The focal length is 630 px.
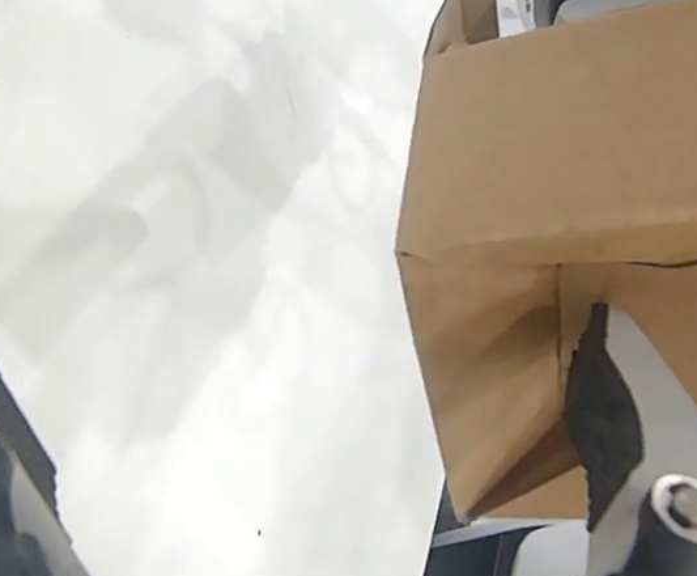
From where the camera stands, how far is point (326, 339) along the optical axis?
381 millimetres

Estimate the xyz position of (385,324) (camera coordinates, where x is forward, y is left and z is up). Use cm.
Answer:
(44.3, -2.5, -2.5)

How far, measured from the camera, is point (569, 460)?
13.4 centimetres

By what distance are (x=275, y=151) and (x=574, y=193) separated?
0.28 m

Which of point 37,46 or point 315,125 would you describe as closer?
point 37,46

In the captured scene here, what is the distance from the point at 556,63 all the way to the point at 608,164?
0.120 ft

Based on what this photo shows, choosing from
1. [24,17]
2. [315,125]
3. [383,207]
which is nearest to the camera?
[24,17]

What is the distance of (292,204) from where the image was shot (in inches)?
14.29

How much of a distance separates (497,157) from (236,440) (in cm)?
23.5

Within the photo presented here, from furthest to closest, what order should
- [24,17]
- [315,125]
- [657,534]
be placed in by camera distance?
[315,125] → [24,17] → [657,534]

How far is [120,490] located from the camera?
24.8cm

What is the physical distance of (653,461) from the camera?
92 mm

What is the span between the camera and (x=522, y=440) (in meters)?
0.13

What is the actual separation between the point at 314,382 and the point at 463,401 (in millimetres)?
250

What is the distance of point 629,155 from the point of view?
0.327 ft

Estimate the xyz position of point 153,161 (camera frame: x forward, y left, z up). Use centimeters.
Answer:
(27.8, 8.8, 5.7)

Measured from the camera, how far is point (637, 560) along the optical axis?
78mm

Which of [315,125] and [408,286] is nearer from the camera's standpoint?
[408,286]

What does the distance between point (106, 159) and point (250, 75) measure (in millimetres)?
114

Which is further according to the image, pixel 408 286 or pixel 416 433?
pixel 416 433

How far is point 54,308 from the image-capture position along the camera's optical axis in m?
0.23

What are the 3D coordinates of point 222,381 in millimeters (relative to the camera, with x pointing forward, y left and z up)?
(303, 61, -45)

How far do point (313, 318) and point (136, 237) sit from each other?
132 millimetres
